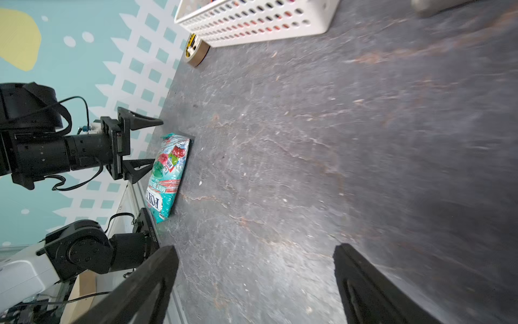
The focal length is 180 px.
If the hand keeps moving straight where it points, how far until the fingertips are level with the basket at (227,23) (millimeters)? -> To be level with the basket at (227,23), the gripper must still advance 260 mm.
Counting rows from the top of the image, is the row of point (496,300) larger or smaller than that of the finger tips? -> The row number is larger for point (496,300).
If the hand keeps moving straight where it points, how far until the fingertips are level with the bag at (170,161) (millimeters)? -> To be level with the bag at (170,161), the gripper must still advance 256 mm.
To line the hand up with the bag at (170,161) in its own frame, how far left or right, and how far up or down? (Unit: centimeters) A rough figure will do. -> In the gripper's own frame, pointing the fingers straight at the bag at (170,161) calls for a shift of 17 cm to the left and 8 cm down.
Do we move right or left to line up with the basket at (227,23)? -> Horizontally, the basket at (227,23) is offset from the gripper to the left.
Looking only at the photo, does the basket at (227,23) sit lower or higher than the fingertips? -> In the photo, the basket at (227,23) appears higher than the fingertips.
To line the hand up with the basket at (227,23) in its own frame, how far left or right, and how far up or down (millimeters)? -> To line the gripper up with the basket at (227,23) in its own frame, it should move 43 mm to the left and 133 mm up.
